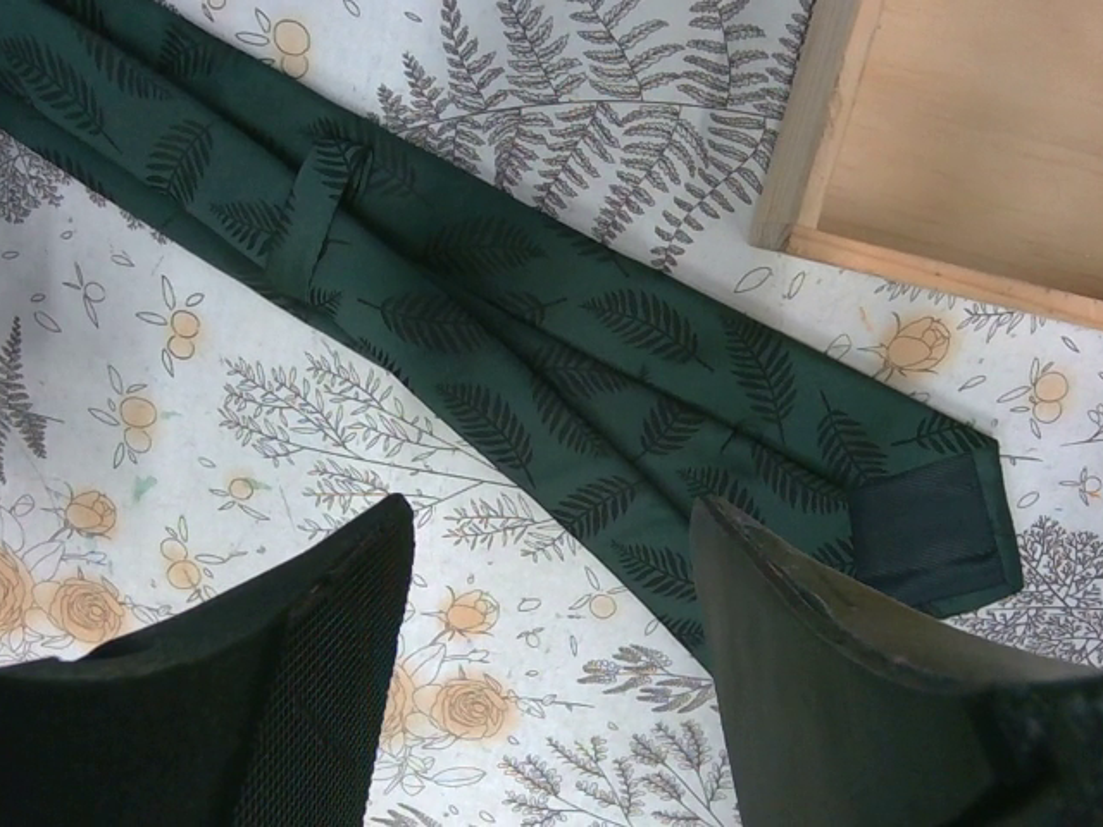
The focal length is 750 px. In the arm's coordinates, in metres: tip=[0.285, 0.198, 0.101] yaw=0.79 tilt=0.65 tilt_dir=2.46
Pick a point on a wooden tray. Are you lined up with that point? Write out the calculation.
Wooden tray: pixel (1029, 150)
Where the gripper would land if lowered vertically: (576, 416)
Error right in the picture ~ 0.130 m
Error up in the picture ~ 0.079 m
Picture right, in the arm's axes = (cos(yaw), sin(yaw)) = (cos(0.79), sin(0.79)) = (0.704, 0.710)
Picture up, in the arm's axes = (-sin(yaw), cos(yaw)) = (-0.710, 0.704)
Move = error right * picture right + error up * picture up = 0.130 * (0.704, 0.710) + 0.079 * (-0.710, 0.704) = (0.035, 0.148) m
Target = tip + move = (0.285, 0.198) + (0.035, 0.148) = (0.320, 0.346) m
Length of the move = sqrt(0.035**2 + 0.148**2) = 0.152 m
Lined up (within 0.02 m)? 0.152 >= 0.02, so no
